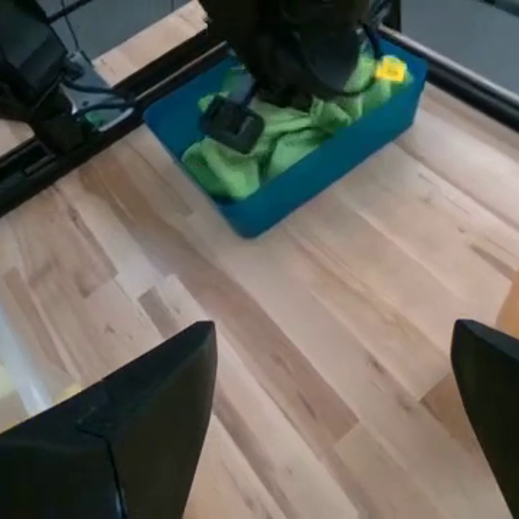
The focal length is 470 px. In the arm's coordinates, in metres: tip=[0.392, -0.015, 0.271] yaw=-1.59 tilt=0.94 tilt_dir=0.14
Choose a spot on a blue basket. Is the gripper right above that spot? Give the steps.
Blue basket: at (254, 214)
Going straight down, the gripper lands at: (391, 488)
Gap right in the image ≈ -0.104 m
Gap up in the image ≈ 0.235 m
Image right, in the arm's axes = (cos(yaw), sin(yaw)) = (cos(-1.59), sin(-1.59)) = (-0.019, -1.000)
Image up, in the arm's axes = (-sin(yaw), cos(yaw)) = (1.000, -0.019)
Move = gap right · image right + gap up · image up = -0.104 · (-0.019, -1.000) + 0.235 · (1.000, -0.019) = (0.237, 0.100) m
Target = tip + move = (0.392, -0.015) + (0.237, 0.100) = (0.629, 0.085) m
Distance to move = √(0.237² + 0.100²) = 0.257 m
Lined up (within 0.02 m)? 0.257 ≥ 0.02, so no
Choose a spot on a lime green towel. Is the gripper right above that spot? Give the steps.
Lime green towel: at (228, 172)
Going straight down, the gripper lands at: (391, 488)
Gap right in the image ≈ -0.120 m
Gap up in the image ≈ 0.259 m
Image right, in the arm's axes = (cos(yaw), sin(yaw)) = (cos(-1.59), sin(-1.59)) = (-0.019, -1.000)
Image up, in the arm's axes = (-sin(yaw), cos(yaw)) = (1.000, -0.019)
Move = gap right · image right + gap up · image up = -0.120 · (-0.019, -1.000) + 0.259 · (1.000, -0.019) = (0.261, 0.115) m
Target = tip + move = (0.392, -0.015) + (0.261, 0.115) = (0.653, 0.100) m
Distance to move = √(0.261² + 0.115²) = 0.285 m
Lined up (within 0.02 m)? 0.285 ≥ 0.02, so no
